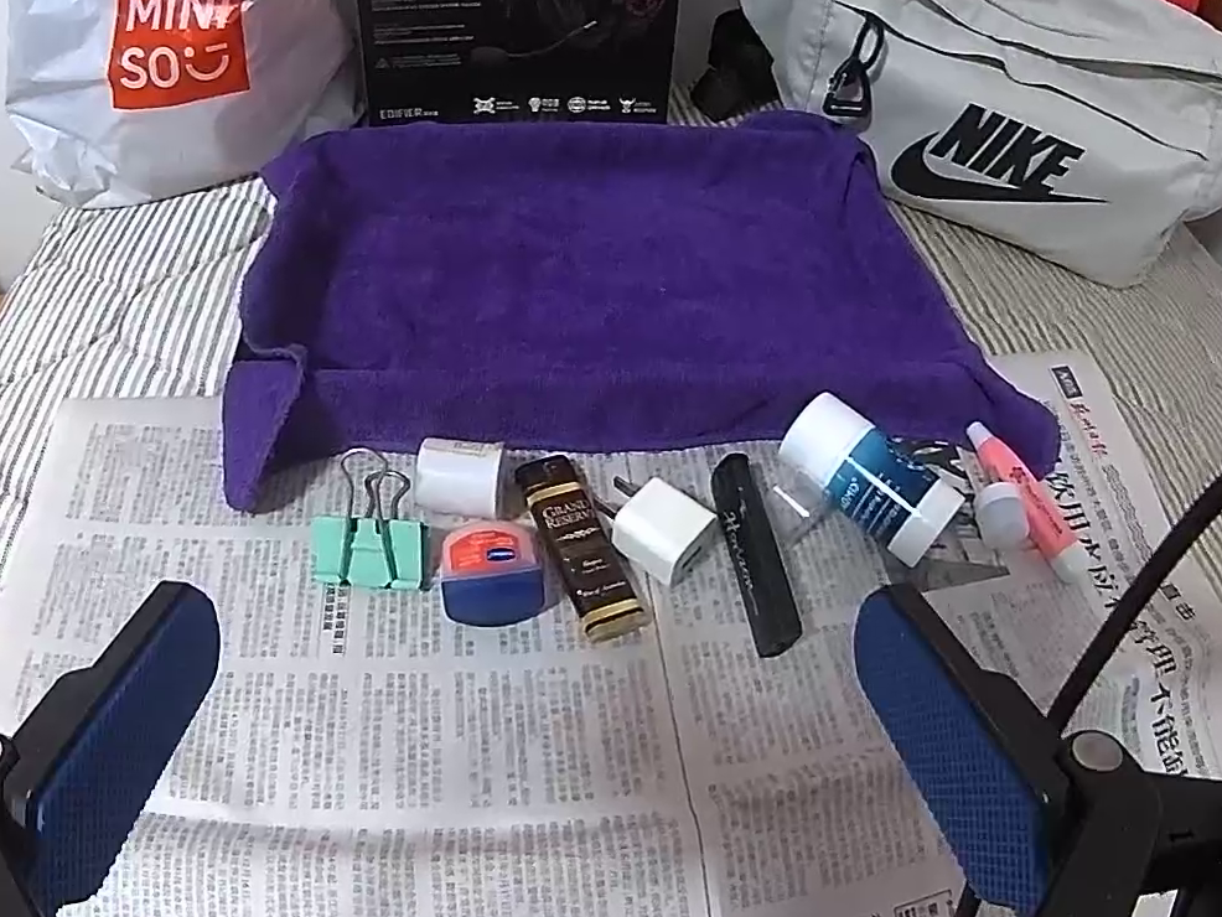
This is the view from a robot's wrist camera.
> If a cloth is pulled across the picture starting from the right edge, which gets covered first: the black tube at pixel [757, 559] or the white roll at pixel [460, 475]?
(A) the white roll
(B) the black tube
(B) the black tube
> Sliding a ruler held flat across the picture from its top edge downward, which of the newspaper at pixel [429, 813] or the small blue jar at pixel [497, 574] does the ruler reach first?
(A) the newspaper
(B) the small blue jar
(B) the small blue jar
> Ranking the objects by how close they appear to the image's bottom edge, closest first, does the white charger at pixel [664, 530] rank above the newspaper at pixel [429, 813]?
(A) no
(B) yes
(A) no
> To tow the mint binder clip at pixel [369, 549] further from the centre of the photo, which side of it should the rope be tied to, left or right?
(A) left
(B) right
(A) left
